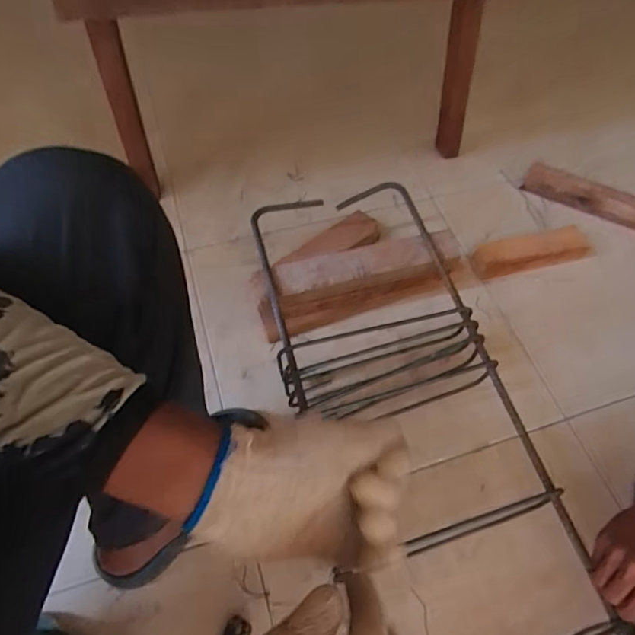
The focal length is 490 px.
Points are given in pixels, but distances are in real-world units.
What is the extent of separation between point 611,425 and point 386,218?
0.567 m

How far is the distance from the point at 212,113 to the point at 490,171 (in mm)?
619

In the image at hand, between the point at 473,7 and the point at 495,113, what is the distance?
34.4 cm

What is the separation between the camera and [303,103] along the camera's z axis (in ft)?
3.322

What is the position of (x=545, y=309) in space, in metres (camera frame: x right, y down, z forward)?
(0.419, -0.015, 0.887)

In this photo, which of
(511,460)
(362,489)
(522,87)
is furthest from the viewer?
(522,87)

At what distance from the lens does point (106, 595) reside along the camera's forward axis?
0.621 m

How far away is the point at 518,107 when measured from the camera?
45.17 inches

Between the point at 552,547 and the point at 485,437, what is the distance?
167 mm

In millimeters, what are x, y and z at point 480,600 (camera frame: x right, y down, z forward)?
(209, 362, 622)

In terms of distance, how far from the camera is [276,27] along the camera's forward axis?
2.527ft

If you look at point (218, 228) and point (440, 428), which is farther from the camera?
point (218, 228)

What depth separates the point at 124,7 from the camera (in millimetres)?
674

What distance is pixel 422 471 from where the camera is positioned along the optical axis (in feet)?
2.337

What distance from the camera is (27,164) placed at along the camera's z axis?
35.7 cm

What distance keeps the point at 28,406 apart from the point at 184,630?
44.8 cm

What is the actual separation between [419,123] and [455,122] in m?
0.082

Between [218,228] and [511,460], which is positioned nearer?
[511,460]

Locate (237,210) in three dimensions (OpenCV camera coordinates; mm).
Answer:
(-164, -219, 1008)

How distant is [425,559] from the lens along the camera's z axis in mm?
643

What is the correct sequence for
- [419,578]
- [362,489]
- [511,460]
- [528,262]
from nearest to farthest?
1. [362,489]
2. [419,578]
3. [511,460]
4. [528,262]

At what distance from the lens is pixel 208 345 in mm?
830

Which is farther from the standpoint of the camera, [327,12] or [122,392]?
[327,12]
